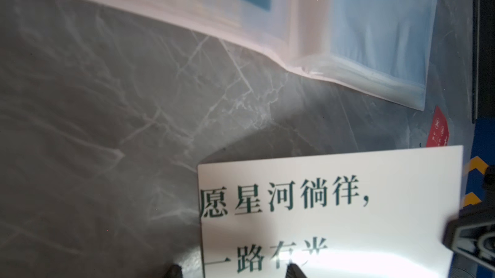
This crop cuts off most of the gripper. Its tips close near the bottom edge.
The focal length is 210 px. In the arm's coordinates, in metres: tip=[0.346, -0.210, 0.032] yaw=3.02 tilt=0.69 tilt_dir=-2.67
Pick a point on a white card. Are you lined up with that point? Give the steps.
White card: at (363, 243)
Where the gripper would land, going straight down: (223, 263)
Offset right in the image ≈ 0.069 m
Offset up in the image ≈ 0.004 m
Image right, in the arm's axes = (cos(yaw), sin(yaw)) = (cos(3.02), sin(3.02)) = (-0.993, 0.121)
Image up, in the arm's axes = (-sin(yaw), cos(yaw)) = (-0.121, -0.993)
Move = offset right · image right + offset up · image up = 0.069 · (-0.993, 0.121) + 0.004 · (-0.121, -0.993) = (-0.069, 0.004) m
New position = tip + move = (0.346, -0.210) + (-0.069, 0.004) = (0.277, -0.206) m
Length of the move = √((-0.069)² + 0.004²) = 0.069 m
Lined up (within 0.02 m)? 0.069 ≥ 0.02, so no
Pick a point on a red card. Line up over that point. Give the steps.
Red card: at (439, 130)
Where the gripper would land, going straight down: (223, 263)
Offset right in the image ≈ 0.360 m
Offset up in the image ≈ 0.065 m
Image right, in the arm's axes = (cos(yaw), sin(yaw)) = (cos(3.02), sin(3.02)) = (-0.993, 0.121)
Image up, in the arm's axes = (-sin(yaw), cos(yaw)) = (-0.121, -0.993)
Move = offset right · image right + offset up · image up = 0.360 · (-0.993, 0.121) + 0.065 · (-0.121, -0.993) = (-0.365, -0.021) m
New position = tip + move = (0.346, -0.210) + (-0.365, -0.021) = (-0.019, -0.231) m
Length of the move = √((-0.365)² + (-0.021)²) = 0.366 m
Lined up already (within 0.02 m)? 0.366 ≥ 0.02, so no
